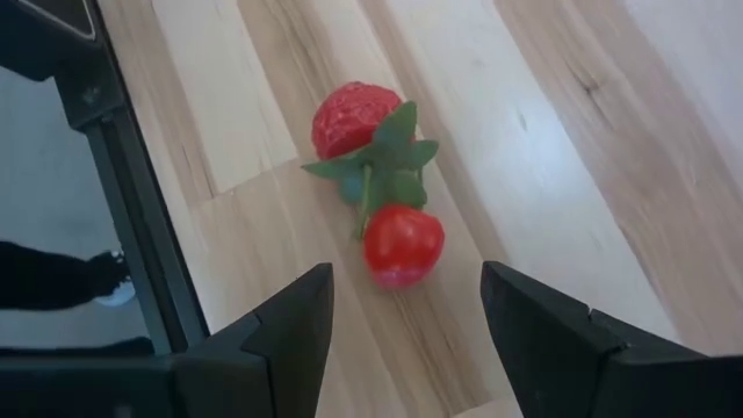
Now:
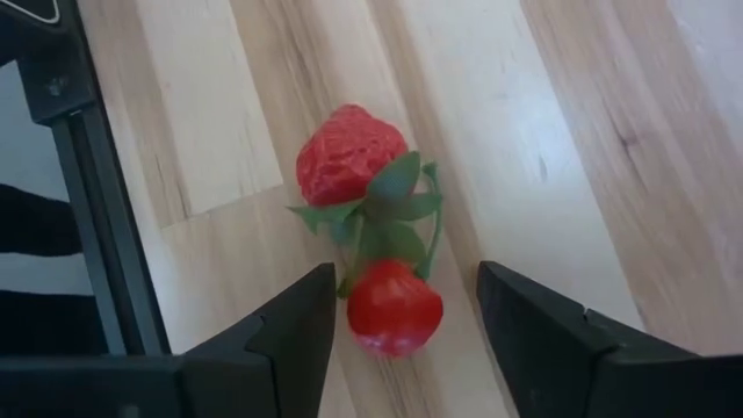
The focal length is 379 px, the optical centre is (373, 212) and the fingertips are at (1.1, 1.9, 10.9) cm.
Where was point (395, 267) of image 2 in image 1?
[400, 207]
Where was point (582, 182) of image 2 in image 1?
[557, 128]
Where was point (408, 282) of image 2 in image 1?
[413, 215]
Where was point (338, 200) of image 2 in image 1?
[350, 148]
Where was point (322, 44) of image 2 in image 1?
[322, 38]
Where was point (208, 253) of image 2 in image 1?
[235, 227]
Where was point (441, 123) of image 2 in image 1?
[431, 92]
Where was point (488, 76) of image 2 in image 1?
[465, 48]
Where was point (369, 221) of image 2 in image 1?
[376, 172]
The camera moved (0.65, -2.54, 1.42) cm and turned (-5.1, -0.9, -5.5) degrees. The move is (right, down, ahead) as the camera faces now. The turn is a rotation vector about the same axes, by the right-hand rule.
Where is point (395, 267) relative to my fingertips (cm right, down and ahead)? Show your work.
In image 1: (400, 207)
Lens distortion: small
Without the rotation = (400, 207) rotated by (5.1, 0.9, 5.5) degrees = (408, 176)
Parallax in y = 176 - 267 = -91 px
Pixels from centre = 176 - 212 = -36 px
Depth = (focal length * move down - pixels from centre * move ahead) / parallax = (379 * (-2.54) - (-36) * 1.42) / (-91) = (-962.66 - (-51.12)) / (-91) = -911.54 / (-91) = 10.0 cm
Right of the camera = (x - centre x) * depth / focal length = (395 - 373) * 10.0 / 379 = 0.6 cm
Down from the camera = (y - centre y) * depth / focal length = (267 - 212) * 10.0 / 379 = 1.5 cm
From the fingertips = (right, down, depth) - fingertips = (0.6, 1.5, 10.0) - (1.1, 1.9, 10.9) = (-0.5, -0.4, -0.9) cm
Between the fingers? yes
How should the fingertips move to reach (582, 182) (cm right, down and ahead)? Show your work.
In image 1: (557, 128)
Lens distortion: small
Without the rotation = (557, 128) rotated by (5.1, 0.9, 5.5) degrees = (578, 110)
Parallax in y = 110 - 182 = -72 px
Pixels from centre = 110 - 212 = -102 px
Depth = (focal length * move down - pixels from centre * move ahead) / parallax = (379 * (-2.54) - (-102) * 1.42) / (-72) = (-962.66 - (-144.84)) / (-72) = -817.82 / (-72) = 11.4 cm
Right of the camera = (x - centre x) * depth / focal length = (582 - 373) * 11.4 / 379 = 6.3 cm
Down from the camera = (y - centre y) * depth / focal length = (182 - 212) * 11.4 / 379 = -0.9 cm
From the fingertips = (right, down, depth) - fingertips = (6.3, -0.9, 11.4) - (1.1, 1.9, 10.9) = (5.2, -2.8, 0.5) cm
Between the fingers? no
